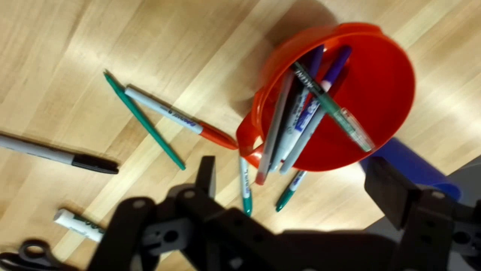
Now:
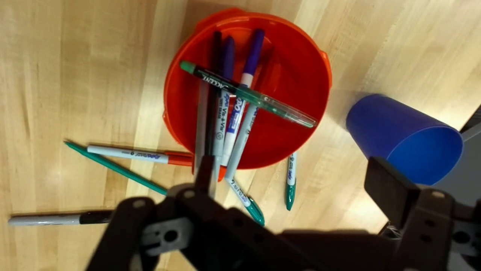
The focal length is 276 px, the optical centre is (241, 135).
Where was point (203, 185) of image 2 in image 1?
on the gripper
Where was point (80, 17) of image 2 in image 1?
out of view
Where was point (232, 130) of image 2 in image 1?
[300, 129]
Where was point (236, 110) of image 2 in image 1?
[309, 112]
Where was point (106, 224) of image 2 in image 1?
[95, 173]
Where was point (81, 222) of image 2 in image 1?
[72, 163]
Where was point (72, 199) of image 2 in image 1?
[73, 135]
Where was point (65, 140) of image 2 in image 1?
[105, 72]
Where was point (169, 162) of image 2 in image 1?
[200, 134]
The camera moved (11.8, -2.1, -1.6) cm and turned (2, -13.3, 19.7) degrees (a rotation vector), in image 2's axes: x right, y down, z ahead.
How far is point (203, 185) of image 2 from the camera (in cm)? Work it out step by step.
In image 1: it moves with the camera, so can't triangulate
Estimated depth ≈ 12.3 cm
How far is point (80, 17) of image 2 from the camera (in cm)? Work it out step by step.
In image 1: out of view, so can't triangulate
Estimated depth ≈ 25.3 cm
